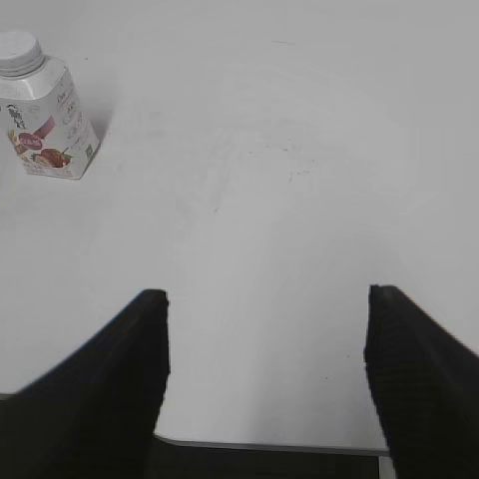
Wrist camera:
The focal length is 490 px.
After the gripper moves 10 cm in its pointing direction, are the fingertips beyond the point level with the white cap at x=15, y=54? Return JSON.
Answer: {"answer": false}
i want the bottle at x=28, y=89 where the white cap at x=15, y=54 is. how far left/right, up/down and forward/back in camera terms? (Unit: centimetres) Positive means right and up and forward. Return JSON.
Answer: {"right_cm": -0.3, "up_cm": 2.3, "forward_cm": -1.4}
